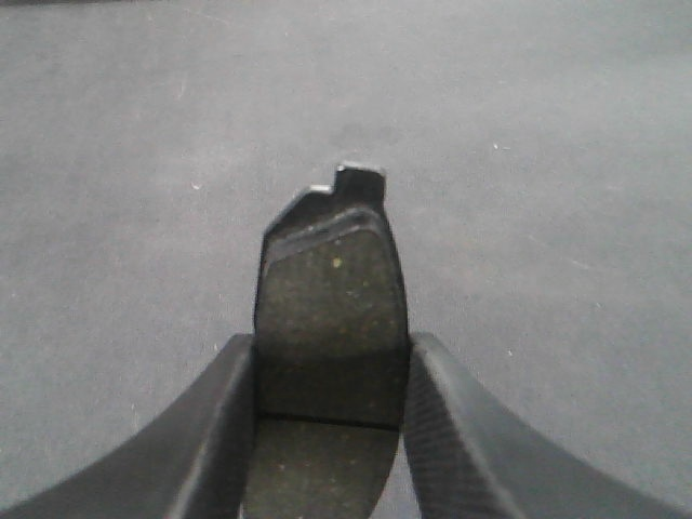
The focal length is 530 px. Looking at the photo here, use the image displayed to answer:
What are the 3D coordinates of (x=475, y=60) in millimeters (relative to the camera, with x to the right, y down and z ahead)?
(163, -201, 608)

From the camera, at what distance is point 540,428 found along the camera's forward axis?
309mm

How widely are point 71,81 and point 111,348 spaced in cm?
37.5

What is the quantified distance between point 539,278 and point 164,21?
1.887 ft

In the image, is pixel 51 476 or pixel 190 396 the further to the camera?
pixel 51 476

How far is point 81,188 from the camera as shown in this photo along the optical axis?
1.548 feet

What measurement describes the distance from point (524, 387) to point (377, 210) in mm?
256

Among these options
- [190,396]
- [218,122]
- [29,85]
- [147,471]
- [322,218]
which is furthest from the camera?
[29,85]

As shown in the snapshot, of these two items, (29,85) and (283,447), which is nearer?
(283,447)

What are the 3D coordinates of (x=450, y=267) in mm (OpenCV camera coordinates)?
(88, 23, 395)

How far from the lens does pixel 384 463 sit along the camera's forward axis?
12.9cm

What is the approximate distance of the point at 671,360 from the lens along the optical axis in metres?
0.335

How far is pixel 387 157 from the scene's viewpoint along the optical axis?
1.602ft

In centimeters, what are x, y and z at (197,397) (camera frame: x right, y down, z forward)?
(-2.4, 2.8, 9.4)

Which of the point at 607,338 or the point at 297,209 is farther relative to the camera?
the point at 607,338

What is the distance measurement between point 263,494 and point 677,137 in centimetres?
52.2

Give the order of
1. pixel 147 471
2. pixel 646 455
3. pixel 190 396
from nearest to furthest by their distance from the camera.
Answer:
1. pixel 147 471
2. pixel 190 396
3. pixel 646 455

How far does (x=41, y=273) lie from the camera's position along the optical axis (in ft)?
1.333

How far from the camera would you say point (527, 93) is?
55.5cm

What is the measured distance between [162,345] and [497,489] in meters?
0.324

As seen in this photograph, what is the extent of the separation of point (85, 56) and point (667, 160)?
63.0 centimetres

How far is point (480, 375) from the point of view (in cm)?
33.2

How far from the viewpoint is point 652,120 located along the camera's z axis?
516mm
